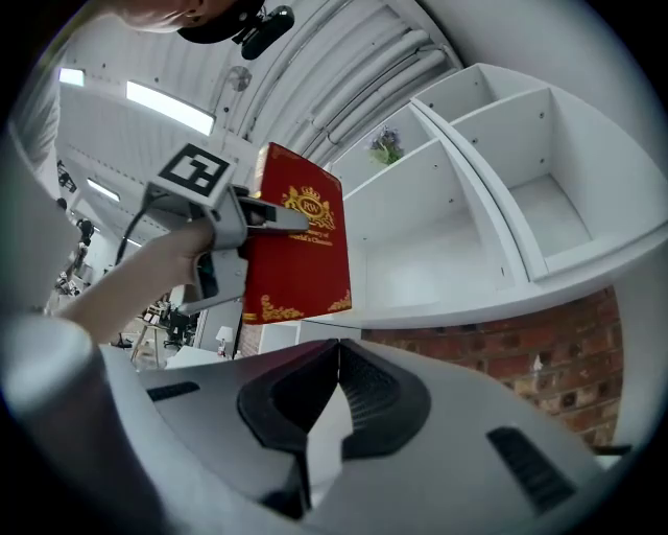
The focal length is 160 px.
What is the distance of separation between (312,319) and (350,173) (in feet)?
2.011

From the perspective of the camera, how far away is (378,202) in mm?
411

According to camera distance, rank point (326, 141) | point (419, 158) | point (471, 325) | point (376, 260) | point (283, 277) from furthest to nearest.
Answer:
point (326, 141) → point (376, 260) → point (471, 325) → point (419, 158) → point (283, 277)

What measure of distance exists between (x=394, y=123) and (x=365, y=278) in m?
0.572

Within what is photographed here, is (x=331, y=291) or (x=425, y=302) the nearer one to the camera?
(x=331, y=291)

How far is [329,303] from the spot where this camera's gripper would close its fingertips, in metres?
0.132

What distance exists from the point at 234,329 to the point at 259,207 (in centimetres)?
258.5

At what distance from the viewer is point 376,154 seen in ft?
1.476

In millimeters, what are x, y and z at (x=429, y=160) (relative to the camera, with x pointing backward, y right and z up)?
(-279, 204, 228)

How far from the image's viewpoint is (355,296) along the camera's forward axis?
519 mm

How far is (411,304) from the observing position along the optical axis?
424 millimetres

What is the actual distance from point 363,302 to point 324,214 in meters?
0.373

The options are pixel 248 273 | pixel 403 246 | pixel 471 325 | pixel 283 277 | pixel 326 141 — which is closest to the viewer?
pixel 248 273

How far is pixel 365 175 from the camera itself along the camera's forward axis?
628 mm

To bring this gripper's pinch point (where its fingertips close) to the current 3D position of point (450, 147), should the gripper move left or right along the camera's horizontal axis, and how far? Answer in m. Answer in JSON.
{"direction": "right", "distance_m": 0.212}

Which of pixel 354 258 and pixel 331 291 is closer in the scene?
pixel 331 291

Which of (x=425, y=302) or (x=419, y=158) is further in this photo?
(x=425, y=302)

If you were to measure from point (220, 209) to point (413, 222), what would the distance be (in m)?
0.489

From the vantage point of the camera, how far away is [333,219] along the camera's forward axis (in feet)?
0.898

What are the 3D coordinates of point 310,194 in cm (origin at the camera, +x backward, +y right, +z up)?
(-24.3, -4.2, 11.4)

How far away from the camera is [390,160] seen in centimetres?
43.4

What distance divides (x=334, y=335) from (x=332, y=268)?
0.248 metres

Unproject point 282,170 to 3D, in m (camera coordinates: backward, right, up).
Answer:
(-0.211, -0.081, 0.141)

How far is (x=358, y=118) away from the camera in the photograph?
33.03 inches

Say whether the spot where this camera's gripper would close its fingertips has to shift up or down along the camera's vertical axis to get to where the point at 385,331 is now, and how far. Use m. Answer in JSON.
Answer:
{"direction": "down", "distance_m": 0.174}

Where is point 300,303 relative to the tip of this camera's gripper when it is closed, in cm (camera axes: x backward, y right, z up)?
(-9.4, -4.1, 0.2)

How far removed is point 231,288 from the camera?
0.131 metres
